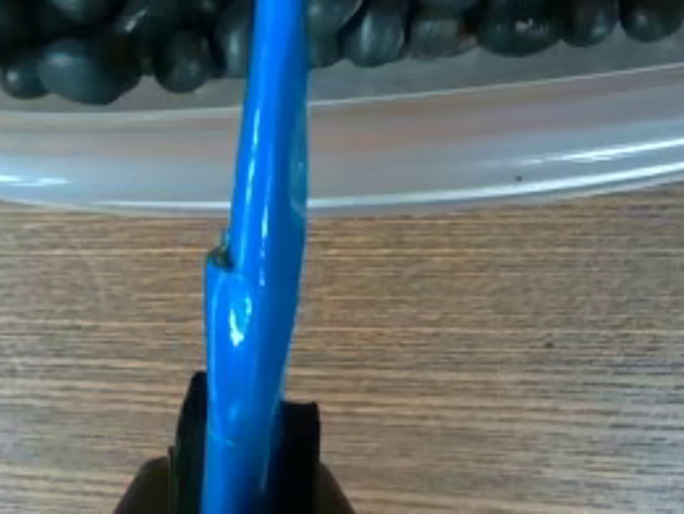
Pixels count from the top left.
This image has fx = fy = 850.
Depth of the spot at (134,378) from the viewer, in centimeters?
It's about 17.5cm away.

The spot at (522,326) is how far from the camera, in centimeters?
Estimated at 17.3cm.

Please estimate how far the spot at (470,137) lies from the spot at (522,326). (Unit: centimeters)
That's roughly 8.6cm.

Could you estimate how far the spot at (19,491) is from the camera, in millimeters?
About 181mm from the camera.

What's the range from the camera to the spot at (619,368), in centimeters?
Depth: 17.6cm.

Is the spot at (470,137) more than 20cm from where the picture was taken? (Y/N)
N.

